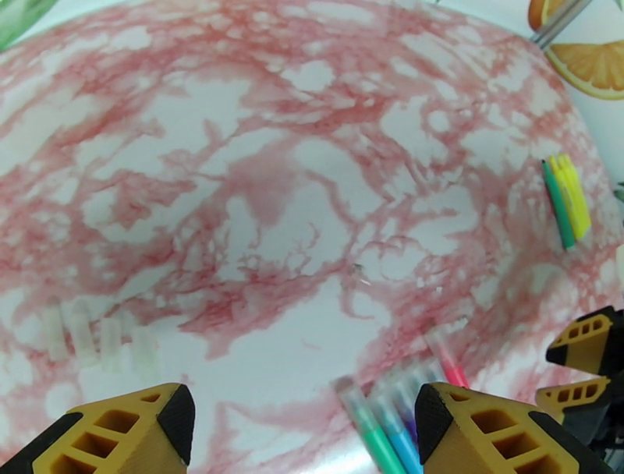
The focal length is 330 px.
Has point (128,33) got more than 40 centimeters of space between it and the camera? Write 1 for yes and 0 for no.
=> 0
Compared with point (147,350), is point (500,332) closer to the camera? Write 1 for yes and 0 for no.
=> 0
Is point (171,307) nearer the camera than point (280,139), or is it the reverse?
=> point (171,307)
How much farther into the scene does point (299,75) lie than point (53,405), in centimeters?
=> 11.5
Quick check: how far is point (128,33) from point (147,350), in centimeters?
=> 29.5
